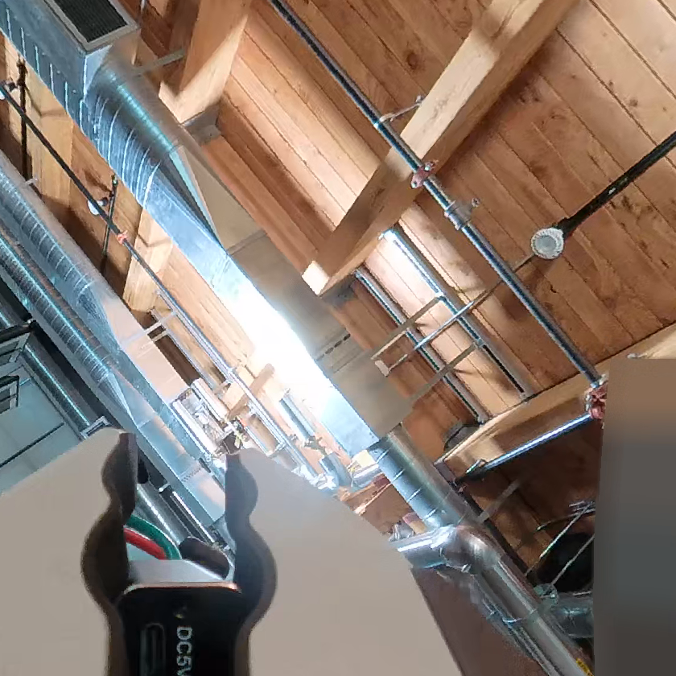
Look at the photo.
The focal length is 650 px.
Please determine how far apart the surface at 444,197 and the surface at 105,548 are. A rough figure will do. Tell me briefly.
~2.6 metres
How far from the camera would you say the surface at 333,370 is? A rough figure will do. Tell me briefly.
Roughly 3.2 metres.
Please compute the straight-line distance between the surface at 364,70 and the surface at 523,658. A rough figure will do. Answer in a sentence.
It comes to 3.5 metres.
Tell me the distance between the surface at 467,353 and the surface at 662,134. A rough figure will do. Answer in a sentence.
The distance is about 1.1 metres.
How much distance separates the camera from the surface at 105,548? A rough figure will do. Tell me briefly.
Looks like 0.1 metres.
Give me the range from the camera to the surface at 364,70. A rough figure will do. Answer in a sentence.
The camera is 3.4 metres from the surface at 364,70.
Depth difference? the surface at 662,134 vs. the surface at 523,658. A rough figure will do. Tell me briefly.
Just about 2.7 metres.
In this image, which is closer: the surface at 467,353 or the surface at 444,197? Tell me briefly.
Going with the surface at 444,197.
